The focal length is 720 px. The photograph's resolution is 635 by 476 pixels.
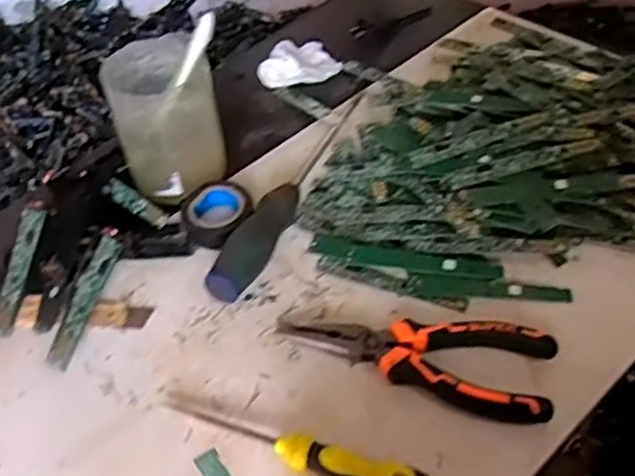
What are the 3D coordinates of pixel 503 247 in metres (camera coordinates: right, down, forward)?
(0.119, 0.006, 0.471)

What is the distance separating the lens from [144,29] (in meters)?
1.326

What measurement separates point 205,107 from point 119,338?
0.562 ft

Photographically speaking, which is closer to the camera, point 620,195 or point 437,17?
point 620,195

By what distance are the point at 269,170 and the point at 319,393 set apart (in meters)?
0.198

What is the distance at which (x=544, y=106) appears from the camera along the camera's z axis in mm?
519

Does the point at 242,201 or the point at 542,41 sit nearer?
the point at 242,201

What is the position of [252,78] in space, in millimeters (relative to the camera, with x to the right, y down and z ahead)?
(-58, -141, 635)

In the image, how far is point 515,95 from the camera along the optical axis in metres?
0.532

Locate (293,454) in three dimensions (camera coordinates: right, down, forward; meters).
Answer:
(-0.013, 0.113, 0.375)

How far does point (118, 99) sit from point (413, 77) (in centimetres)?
25.8

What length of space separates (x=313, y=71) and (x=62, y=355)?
0.336m

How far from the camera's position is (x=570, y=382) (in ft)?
1.380

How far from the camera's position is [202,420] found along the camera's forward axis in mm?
402

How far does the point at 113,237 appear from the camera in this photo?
471 mm

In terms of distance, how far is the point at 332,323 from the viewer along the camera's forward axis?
44.3 centimetres

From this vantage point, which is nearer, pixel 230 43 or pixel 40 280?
pixel 40 280

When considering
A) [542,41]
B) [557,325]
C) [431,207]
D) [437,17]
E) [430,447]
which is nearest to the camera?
[430,447]

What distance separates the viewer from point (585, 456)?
813 millimetres

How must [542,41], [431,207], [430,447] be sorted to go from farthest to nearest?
[542,41], [431,207], [430,447]

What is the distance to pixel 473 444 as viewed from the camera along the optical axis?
1.280 feet

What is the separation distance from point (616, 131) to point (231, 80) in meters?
0.305

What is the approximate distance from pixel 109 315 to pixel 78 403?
0.062 m
